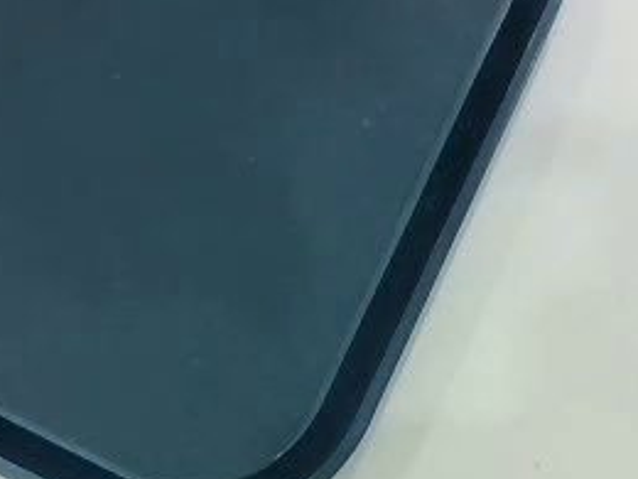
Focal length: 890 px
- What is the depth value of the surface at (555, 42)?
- Looking through the camera, the surface at (555, 42) is about 301 mm away.
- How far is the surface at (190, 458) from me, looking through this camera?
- From the lens, the surface at (190, 458) is about 258 mm away.
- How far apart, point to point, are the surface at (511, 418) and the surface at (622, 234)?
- The vector from the surface at (511, 418) to the surface at (622, 234) has a length of 75 mm.
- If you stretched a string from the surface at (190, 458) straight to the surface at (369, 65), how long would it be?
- Taking depth into account, the surface at (190, 458) and the surface at (369, 65) are 139 mm apart.
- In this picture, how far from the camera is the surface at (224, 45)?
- The depth of the surface at (224, 45) is 286 mm.
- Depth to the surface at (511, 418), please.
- Relative to the camera, the surface at (511, 418) sits at a depth of 274 mm.
